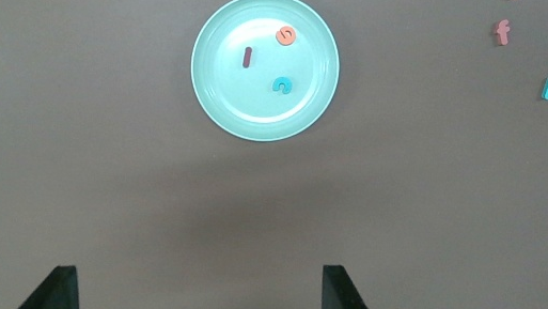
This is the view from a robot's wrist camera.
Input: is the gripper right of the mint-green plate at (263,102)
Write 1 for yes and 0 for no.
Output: 0
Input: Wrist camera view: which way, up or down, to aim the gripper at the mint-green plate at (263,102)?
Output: up
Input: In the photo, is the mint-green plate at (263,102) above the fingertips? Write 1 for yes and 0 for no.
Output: 1
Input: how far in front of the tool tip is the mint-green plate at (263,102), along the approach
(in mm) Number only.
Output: 418
